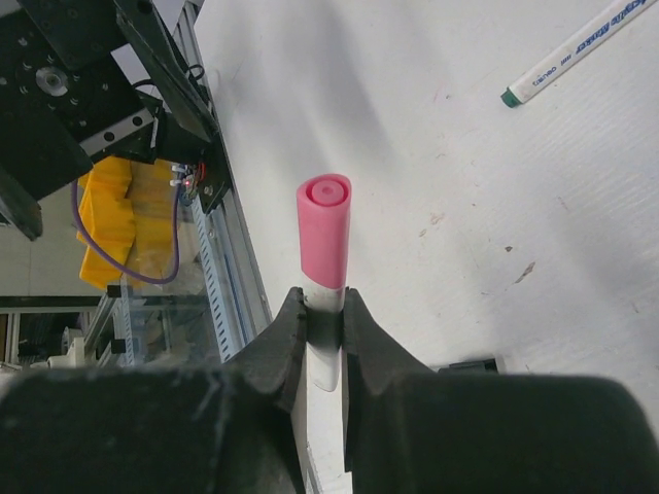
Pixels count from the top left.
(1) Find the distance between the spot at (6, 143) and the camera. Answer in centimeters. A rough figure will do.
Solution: Roughly 22 centimeters from the viewpoint.
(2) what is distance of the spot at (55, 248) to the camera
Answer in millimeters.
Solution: Around 2517 millimeters.
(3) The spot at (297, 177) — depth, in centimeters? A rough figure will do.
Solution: Somewhere near 39 centimeters.
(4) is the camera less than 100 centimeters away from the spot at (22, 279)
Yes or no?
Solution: no
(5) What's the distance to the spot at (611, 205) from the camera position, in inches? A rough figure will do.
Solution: Somewhere near 7 inches.
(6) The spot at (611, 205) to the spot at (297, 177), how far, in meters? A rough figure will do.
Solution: ~0.26 meters
